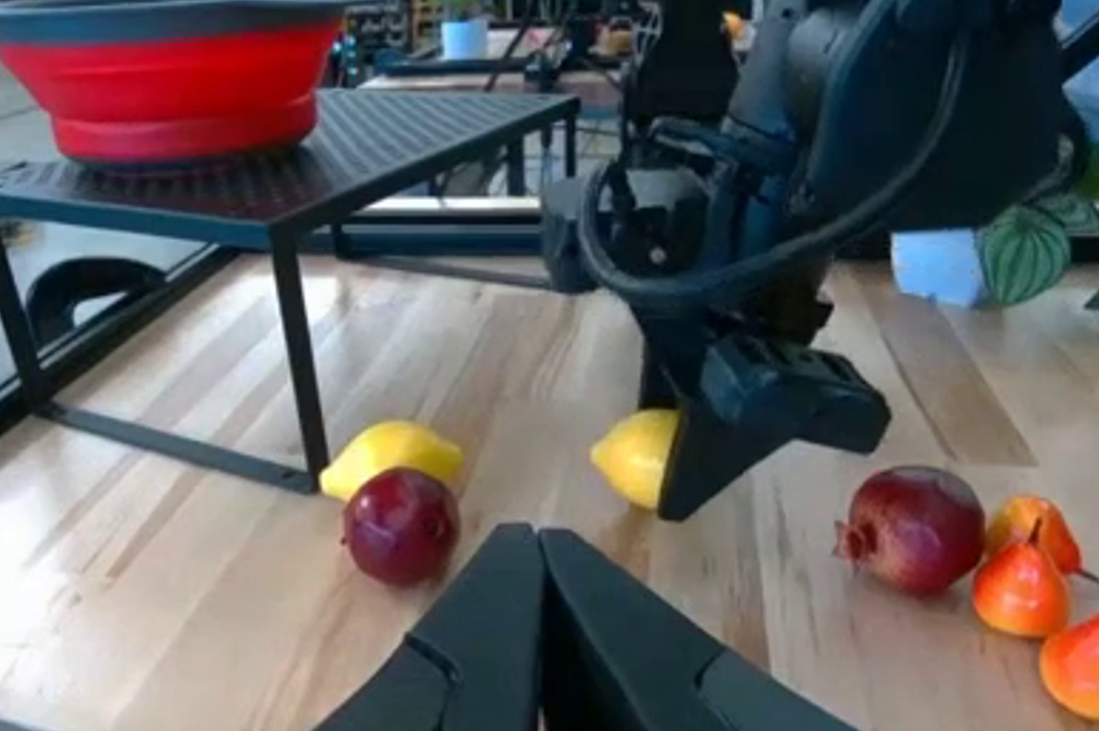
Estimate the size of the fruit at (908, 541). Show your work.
Actual span ≈ 4.8 cm
Endpoints: (886, 583), (946, 473)
Span in the image = √((946 - 886)² + (583 - 473)²) = 125 px
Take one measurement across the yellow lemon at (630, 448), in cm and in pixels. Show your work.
Actual span ≈ 3.8 cm
Endpoints: (620, 493), (640, 410)
Span in the image = √((640 - 620)² + (493 - 410)²) = 85 px
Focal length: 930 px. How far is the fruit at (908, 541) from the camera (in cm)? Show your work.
Depth = focal length × actual span / span in the image = 930 × 4.8 / 125 = 35.7 cm
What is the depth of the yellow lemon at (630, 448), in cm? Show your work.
Depth = focal length × actual span / span in the image = 930 × 3.8 / 85 = 41.6 cm
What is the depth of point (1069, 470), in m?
0.430
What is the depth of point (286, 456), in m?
0.490
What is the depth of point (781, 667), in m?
0.327
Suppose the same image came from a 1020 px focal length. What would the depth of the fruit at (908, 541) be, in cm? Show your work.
Depth = focal length × actual span / span in the image = 1020 × 4.8 / 125 = 39.2 cm
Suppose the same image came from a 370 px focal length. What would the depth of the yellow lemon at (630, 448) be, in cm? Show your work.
Depth = focal length × actual span / span in the image = 370 × 3.8 / 85 = 16.5 cm
